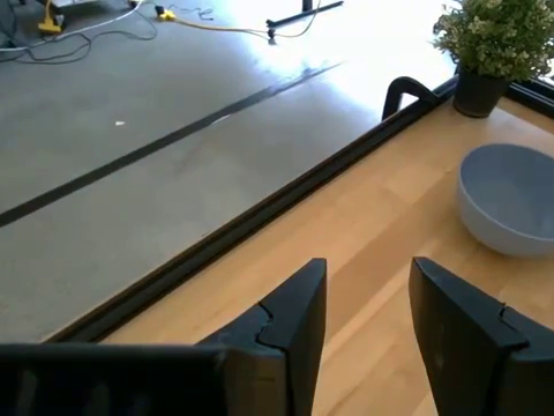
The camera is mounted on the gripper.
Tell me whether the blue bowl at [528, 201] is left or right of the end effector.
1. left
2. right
2
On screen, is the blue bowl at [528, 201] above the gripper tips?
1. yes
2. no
1
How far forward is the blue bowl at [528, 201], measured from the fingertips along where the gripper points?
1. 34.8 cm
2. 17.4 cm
1
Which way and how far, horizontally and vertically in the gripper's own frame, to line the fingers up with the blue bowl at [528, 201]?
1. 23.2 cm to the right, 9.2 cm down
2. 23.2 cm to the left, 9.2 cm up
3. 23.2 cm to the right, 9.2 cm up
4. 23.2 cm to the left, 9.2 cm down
1
